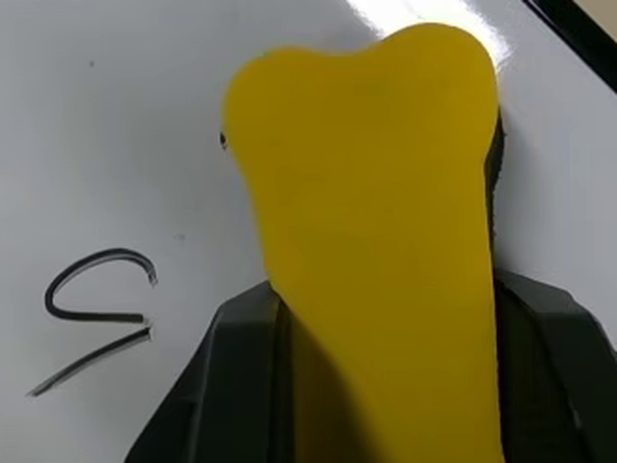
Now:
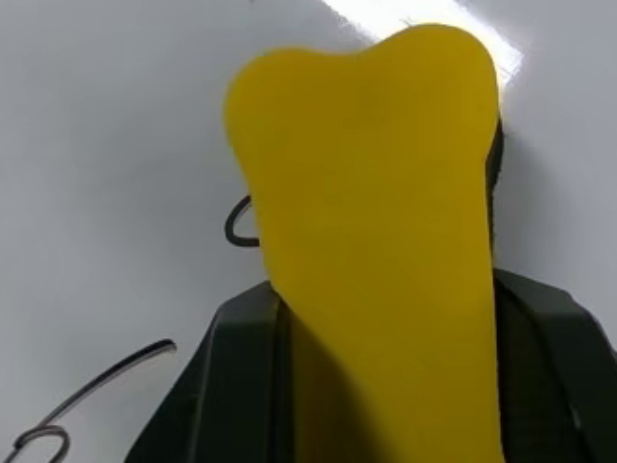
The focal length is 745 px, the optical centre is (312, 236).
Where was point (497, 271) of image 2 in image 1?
on the gripper
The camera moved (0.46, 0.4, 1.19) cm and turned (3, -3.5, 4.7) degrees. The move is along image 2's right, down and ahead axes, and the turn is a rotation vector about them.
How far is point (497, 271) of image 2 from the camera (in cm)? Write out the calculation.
In image 1: it moves with the camera, so can't triangulate
Depth: about 9.7 cm
